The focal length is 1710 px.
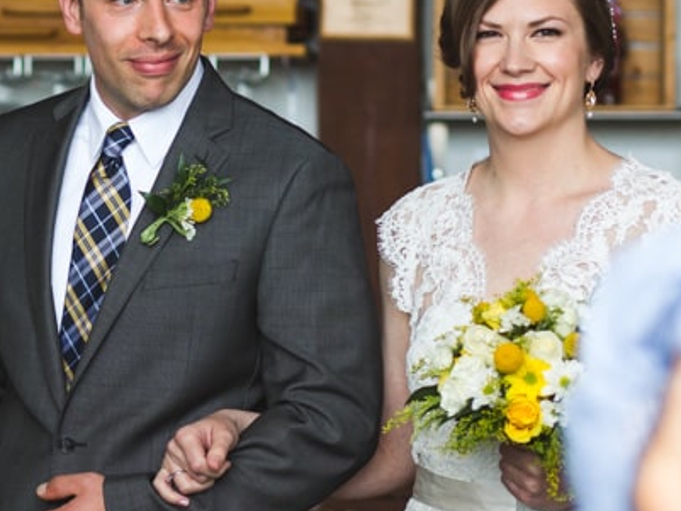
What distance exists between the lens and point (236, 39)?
14.5ft

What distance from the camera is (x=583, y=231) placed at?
7.94 feet

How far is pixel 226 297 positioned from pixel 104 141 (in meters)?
0.31

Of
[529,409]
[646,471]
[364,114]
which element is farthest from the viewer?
[364,114]

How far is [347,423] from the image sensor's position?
7.32ft

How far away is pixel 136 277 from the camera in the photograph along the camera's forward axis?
2.20 m

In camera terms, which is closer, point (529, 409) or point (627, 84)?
point (529, 409)

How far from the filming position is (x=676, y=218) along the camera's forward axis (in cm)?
240

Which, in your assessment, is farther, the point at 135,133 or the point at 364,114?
the point at 364,114

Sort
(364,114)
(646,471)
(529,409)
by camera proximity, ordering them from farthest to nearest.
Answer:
1. (364,114)
2. (529,409)
3. (646,471)

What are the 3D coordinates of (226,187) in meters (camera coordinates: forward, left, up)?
(2.27, 0.15, 0.09)

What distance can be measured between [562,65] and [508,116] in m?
0.11

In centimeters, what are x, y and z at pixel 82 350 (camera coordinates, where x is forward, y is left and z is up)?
(223, 34, -12)

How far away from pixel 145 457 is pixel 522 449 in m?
0.48

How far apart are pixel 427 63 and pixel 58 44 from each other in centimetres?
104

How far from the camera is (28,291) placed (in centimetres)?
229

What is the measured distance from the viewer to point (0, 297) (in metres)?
2.34

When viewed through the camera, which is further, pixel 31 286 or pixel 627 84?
pixel 627 84

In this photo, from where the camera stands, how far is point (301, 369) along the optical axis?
222 centimetres

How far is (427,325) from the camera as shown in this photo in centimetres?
244

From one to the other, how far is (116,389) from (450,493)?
53 centimetres

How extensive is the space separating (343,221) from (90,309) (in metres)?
0.36

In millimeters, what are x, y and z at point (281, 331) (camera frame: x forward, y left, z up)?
(2223, 78, -100)
